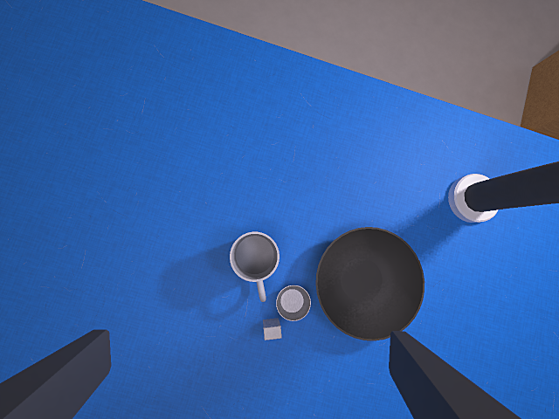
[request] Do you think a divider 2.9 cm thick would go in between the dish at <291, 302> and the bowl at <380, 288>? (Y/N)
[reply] N.
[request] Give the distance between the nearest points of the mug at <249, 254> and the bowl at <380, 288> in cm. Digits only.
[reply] 6.7
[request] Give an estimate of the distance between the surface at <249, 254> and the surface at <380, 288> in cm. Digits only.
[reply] 24.0
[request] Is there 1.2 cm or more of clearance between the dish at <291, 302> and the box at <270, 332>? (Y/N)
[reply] N.
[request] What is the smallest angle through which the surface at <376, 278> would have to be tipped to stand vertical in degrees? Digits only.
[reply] 90
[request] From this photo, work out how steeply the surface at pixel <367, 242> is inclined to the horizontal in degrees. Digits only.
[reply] 43
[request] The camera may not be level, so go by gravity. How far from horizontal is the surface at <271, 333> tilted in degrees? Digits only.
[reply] 0
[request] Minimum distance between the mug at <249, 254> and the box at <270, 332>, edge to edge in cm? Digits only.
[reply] 3.9
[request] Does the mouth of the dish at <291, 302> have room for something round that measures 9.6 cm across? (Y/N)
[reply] N.
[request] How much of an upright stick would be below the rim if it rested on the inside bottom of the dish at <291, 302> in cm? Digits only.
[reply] 2.0
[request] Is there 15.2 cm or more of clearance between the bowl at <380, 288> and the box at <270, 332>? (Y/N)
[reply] N.
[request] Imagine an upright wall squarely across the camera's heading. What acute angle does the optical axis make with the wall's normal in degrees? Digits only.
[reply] 82
